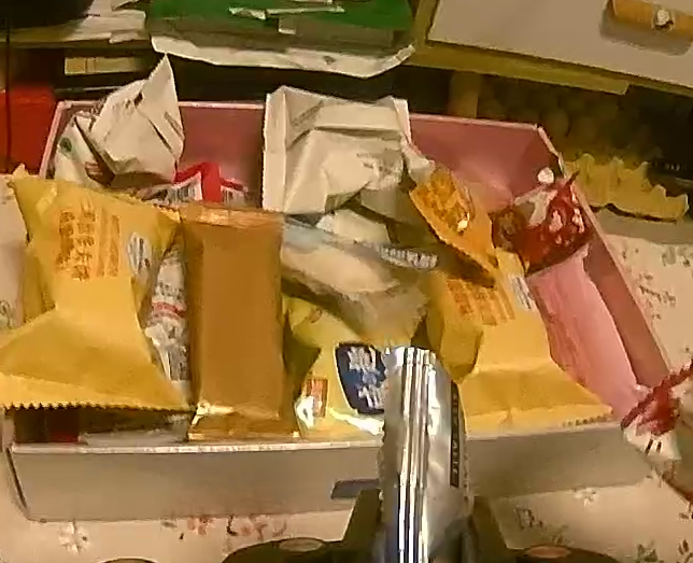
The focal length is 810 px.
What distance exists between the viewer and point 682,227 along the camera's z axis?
1010 mm

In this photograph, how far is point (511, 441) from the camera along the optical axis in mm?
276

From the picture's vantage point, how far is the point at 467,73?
84.5 cm

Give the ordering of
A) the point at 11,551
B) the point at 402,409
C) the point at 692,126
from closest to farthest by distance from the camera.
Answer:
the point at 402,409 < the point at 11,551 < the point at 692,126

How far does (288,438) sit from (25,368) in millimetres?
92

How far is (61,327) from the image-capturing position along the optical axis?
235 millimetres

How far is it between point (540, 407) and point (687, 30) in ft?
2.115

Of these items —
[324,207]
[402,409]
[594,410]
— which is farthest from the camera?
[324,207]

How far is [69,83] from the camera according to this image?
2.446 feet

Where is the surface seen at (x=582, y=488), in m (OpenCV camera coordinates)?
(0.096, 0.085, 0.312)

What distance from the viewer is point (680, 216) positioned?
1003 mm

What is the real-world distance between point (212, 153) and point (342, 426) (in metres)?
0.176

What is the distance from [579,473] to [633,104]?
911 mm

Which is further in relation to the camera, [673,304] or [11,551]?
[673,304]

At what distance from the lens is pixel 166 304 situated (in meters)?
0.291

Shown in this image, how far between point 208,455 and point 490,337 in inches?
4.50

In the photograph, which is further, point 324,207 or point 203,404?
point 324,207

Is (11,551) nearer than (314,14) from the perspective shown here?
Yes

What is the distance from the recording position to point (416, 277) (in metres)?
0.319

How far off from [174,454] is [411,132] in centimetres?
23.1

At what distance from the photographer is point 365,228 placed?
1.199 feet

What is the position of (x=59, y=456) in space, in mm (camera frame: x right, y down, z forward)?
(-91, 54, 238)

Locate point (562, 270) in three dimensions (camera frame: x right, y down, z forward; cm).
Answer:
(9.6, -0.5, 34.9)
